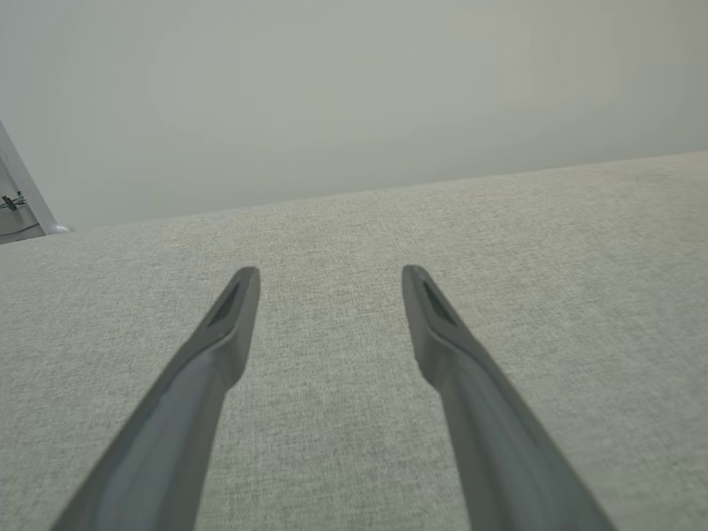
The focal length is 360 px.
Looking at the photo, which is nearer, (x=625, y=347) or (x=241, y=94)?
(x=625, y=347)

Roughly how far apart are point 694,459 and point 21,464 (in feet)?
0.817

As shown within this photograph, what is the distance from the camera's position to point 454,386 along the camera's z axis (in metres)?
0.074

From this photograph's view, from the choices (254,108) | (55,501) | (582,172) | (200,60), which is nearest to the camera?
(55,501)

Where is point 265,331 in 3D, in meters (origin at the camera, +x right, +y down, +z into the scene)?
(-0.044, 0.033, 0.179)

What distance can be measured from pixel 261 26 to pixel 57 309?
1.254 ft

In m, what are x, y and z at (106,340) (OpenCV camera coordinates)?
(-0.129, 0.040, 0.176)

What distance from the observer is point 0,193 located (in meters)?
1.225

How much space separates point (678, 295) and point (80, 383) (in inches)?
11.78

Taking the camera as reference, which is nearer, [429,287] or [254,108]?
[429,287]

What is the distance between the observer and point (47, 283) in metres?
0.218

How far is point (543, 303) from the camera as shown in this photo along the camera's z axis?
192 millimetres

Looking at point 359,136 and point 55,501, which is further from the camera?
point 359,136

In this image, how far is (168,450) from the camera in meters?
0.058

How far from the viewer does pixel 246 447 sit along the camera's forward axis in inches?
5.28

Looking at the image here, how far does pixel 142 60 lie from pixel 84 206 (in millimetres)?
248

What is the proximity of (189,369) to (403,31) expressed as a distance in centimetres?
48.8

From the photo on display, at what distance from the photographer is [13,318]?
191mm

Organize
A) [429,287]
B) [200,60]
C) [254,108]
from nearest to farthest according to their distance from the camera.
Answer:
[429,287] → [200,60] → [254,108]

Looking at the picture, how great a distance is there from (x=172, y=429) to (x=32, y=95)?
0.572m

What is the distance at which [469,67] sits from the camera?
47.5 centimetres

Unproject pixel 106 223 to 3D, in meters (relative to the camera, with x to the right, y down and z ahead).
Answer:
(-0.395, -0.067, 0.533)

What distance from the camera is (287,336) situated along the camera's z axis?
0.177m
